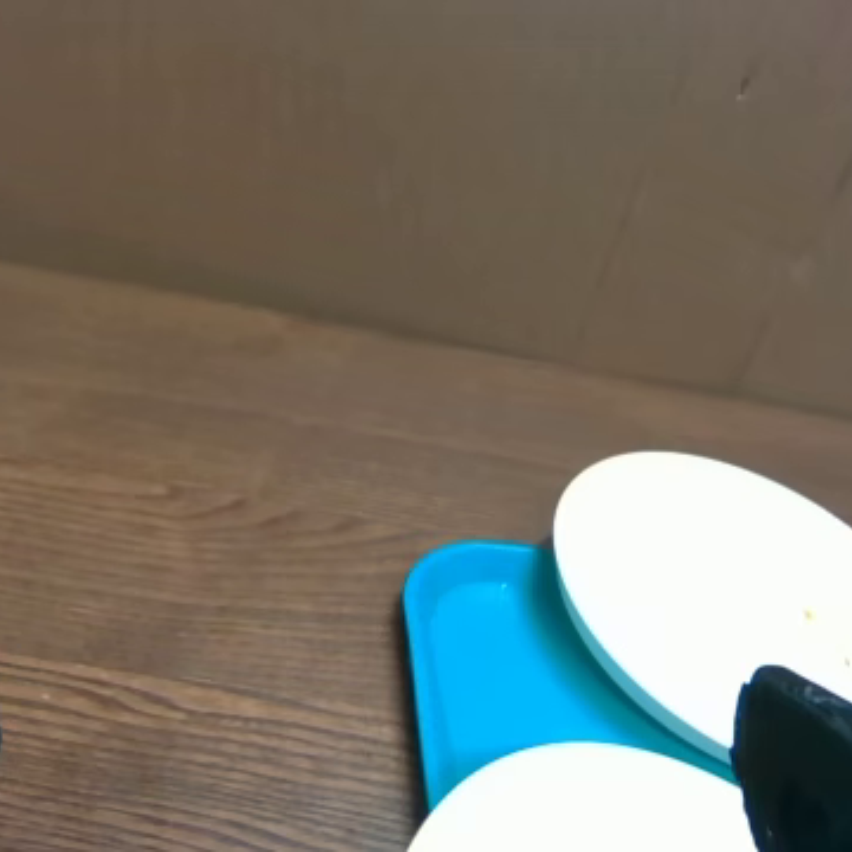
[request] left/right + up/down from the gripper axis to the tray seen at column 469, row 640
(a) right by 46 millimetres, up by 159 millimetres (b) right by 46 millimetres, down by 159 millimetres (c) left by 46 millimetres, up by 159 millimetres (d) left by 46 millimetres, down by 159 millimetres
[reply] (b) right by 46 millimetres, down by 159 millimetres
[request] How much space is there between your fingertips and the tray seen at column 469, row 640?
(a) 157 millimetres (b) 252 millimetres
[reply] (b) 252 millimetres
